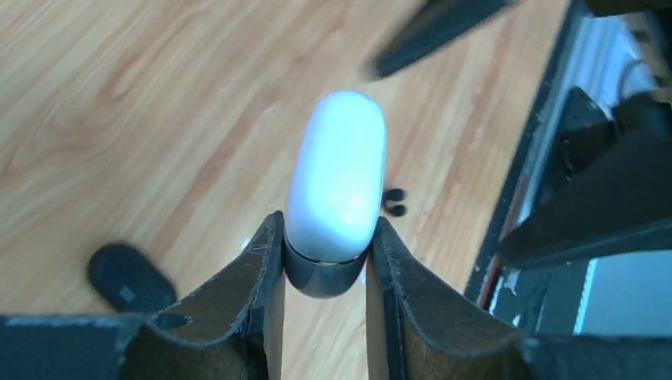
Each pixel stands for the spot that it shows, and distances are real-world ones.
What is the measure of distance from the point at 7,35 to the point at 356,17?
30.4cm

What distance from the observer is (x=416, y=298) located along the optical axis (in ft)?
0.29

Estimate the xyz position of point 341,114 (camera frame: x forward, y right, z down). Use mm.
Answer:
(126, 1, -19)

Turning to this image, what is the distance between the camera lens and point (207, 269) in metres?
0.37

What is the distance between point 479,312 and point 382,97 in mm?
421

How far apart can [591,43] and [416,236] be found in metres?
0.45

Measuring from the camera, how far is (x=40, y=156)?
33.2cm

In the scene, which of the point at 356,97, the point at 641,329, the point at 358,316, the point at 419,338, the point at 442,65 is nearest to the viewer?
the point at 419,338

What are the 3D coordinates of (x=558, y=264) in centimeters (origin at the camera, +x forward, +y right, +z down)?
(16.9, 7.6, 2.5)

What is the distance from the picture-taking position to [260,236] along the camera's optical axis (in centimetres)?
12.1

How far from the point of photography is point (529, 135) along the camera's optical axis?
0.59 metres

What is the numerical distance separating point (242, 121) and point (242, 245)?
103mm

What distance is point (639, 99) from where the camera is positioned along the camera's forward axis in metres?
0.50

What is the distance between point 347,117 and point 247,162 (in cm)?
29.0

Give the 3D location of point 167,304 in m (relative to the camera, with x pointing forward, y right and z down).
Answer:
(0.334, -0.114, 0.077)

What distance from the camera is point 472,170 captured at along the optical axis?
52.9cm

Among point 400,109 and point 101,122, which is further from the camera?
point 400,109

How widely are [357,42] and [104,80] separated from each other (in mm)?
241

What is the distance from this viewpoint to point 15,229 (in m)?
0.32

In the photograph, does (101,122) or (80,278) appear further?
(101,122)

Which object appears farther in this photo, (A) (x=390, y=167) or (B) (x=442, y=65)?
(B) (x=442, y=65)

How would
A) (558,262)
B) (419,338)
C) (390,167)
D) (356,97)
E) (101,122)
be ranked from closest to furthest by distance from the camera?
(419,338) → (356,97) → (558,262) → (101,122) → (390,167)

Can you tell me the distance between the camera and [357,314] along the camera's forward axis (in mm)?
428
